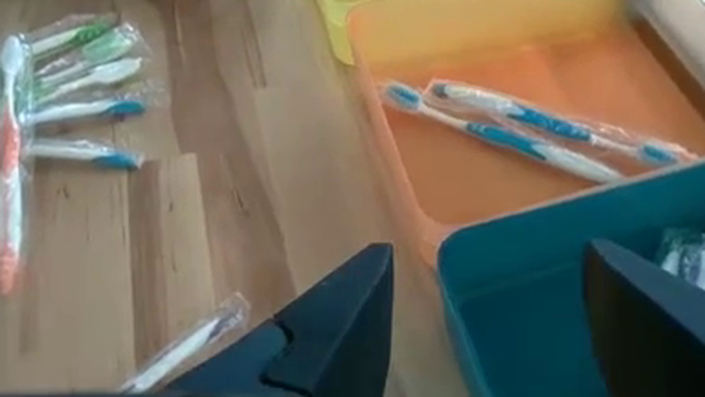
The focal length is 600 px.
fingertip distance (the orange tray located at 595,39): 0.41 m.
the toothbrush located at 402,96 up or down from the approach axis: Down.
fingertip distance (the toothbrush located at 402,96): 0.32 m.
